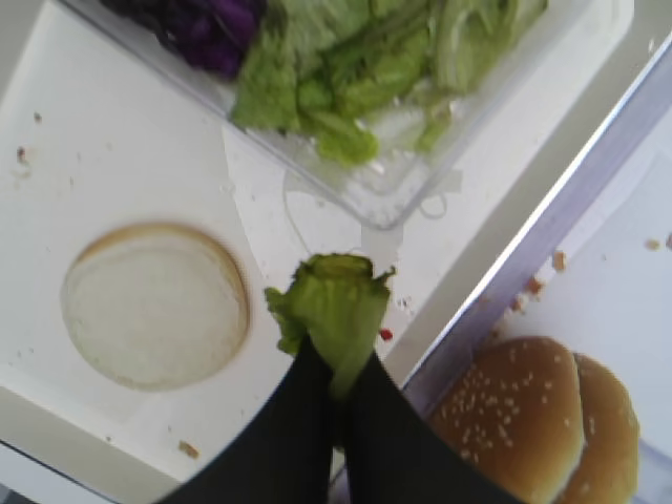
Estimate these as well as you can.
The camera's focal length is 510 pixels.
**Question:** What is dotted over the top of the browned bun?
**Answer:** It is sprinkled with small, pale sesame seeds.

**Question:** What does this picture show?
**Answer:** It shows a gripper holding a bit of lettuce over a white tray, with burger buns and a container of greens around it.

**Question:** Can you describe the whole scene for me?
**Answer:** A dark gripper is holding a piece of green lettuce above a white tray, where a round bun half lies with its pale side up. A clear container of chopped lettuce sits at the top, with something purple and leafy beside it. A browned bun rests at the lower right outside the tray, and crumbs are scattered about.

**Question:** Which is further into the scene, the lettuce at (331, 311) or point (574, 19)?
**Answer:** It would be point (574, 19).

